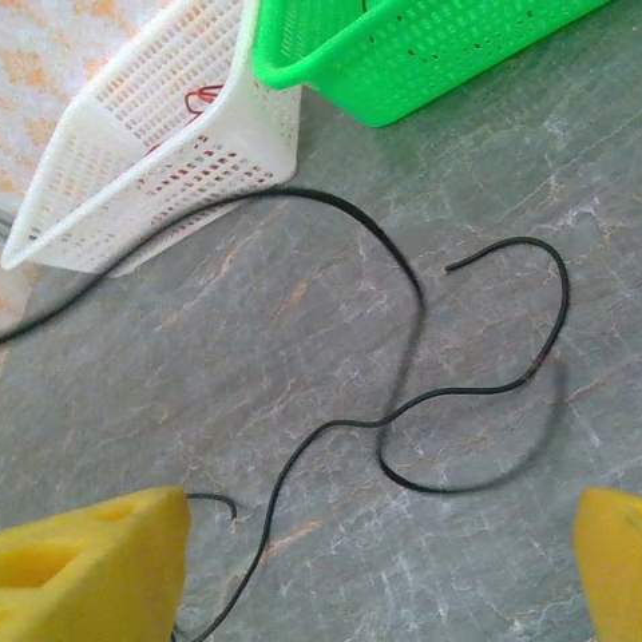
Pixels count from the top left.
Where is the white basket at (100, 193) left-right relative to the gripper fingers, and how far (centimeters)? 22.8 cm left
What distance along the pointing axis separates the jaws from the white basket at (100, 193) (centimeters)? 35.5 cm
